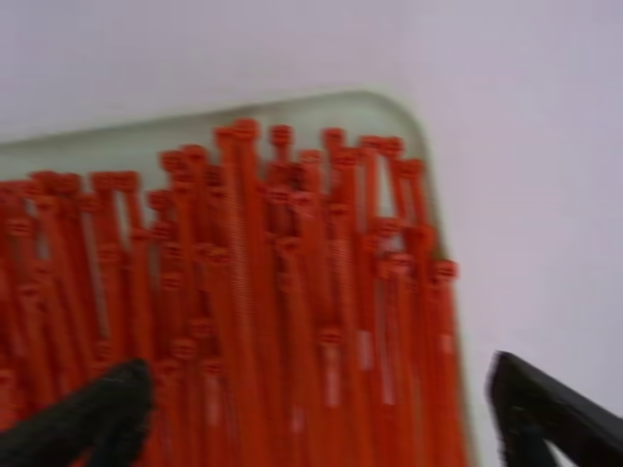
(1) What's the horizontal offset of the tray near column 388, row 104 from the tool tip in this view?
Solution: Roughly 31 mm to the right.
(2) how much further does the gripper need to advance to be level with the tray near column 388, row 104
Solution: About 112 mm.
